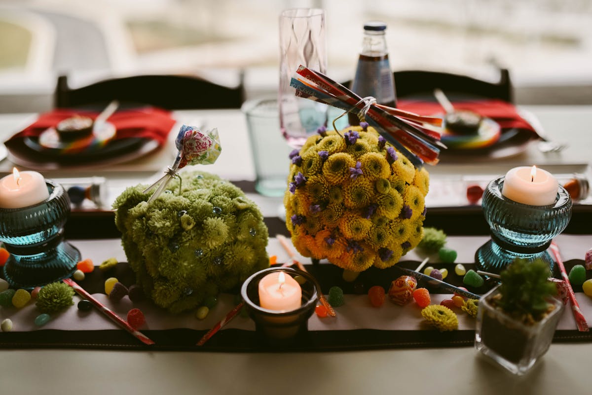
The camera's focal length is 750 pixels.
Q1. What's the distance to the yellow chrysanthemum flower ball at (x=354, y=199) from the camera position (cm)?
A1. Somewhere near 75.3 cm.

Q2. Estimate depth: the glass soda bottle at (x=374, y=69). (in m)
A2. Somewhere near 0.895 m.

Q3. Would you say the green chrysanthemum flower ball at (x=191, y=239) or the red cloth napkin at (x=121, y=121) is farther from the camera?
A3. The red cloth napkin is the farther one.

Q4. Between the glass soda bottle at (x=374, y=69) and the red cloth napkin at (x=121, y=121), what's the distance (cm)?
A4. About 39.9 cm apart.

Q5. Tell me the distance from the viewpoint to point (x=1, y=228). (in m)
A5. Roughly 0.775 m.

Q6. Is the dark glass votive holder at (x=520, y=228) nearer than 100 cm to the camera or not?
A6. Yes

